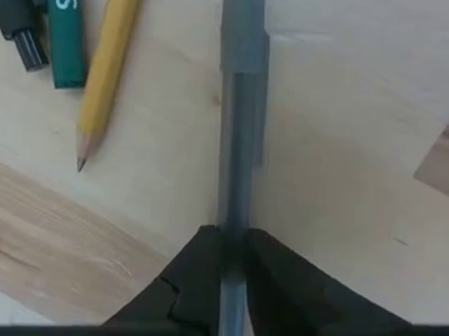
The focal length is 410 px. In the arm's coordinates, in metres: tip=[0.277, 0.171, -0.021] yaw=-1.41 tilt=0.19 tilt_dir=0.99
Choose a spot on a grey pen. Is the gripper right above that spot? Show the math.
Grey pen: at (242, 95)
Going straight down, the gripper lands at: (232, 241)
Offset right in the image ~ 0.001 m
Offset up in the image ~ 0.038 m
Image right, in the arm's axes = (cos(yaw), sin(yaw)) = (cos(-1.41), sin(-1.41)) = (0.160, -0.987)
Image up, in the arm's axes = (-sin(yaw), cos(yaw)) = (0.987, 0.160)
Move = offset right * image right + offset up * image up = 0.001 * (0.160, -0.987) + 0.038 * (0.987, 0.160) = (0.038, 0.005) m
New position = tip + move = (0.277, 0.171) + (0.038, 0.005) = (0.315, 0.176) m
Length of the move = sqrt(0.038**2 + 0.005**2) = 0.038 m
Lined up (within 0.02 m)? 0.038 >= 0.02, so no
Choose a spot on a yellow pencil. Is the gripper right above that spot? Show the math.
Yellow pencil: at (110, 45)
Going straight down, the gripper lands at: (232, 241)
Offset right in the image ~ -0.030 m
Offset up in the image ~ 0.051 m
Image right, in the arm's axes = (cos(yaw), sin(yaw)) = (cos(-1.41), sin(-1.41)) = (0.160, -0.987)
Image up, in the arm's axes = (-sin(yaw), cos(yaw)) = (0.987, 0.160)
Move = offset right * image right + offset up * image up = -0.030 * (0.160, -0.987) + 0.051 * (0.987, 0.160) = (0.046, 0.038) m
New position = tip + move = (0.277, 0.171) + (0.046, 0.038) = (0.323, 0.209) m
Length of the move = sqrt(0.046**2 + 0.038**2) = 0.060 m
Lined up (within 0.02 m)? 0.060 >= 0.02, so no
